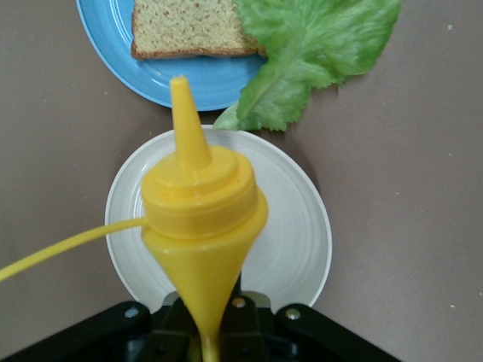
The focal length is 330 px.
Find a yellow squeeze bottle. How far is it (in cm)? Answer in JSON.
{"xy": [205, 204], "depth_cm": 9.7}
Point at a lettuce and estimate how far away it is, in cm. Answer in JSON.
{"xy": [321, 11], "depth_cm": 22.4}
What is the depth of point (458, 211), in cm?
26.2
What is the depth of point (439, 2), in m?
0.237
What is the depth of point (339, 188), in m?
0.277
